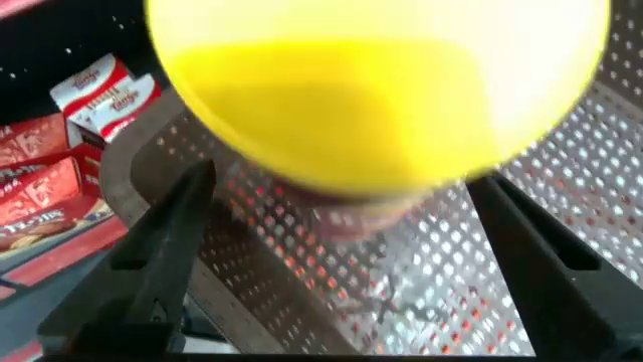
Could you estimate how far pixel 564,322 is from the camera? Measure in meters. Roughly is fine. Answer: Somewhere near 0.08 meters.
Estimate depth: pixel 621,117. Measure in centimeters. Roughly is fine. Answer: Its depth is about 29 centimeters.
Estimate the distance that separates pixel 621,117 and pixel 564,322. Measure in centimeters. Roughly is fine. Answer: Estimated: 31 centimeters.
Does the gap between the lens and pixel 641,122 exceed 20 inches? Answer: No.
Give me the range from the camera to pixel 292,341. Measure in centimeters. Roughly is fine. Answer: 20 centimeters from the camera.
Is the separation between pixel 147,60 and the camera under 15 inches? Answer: No.
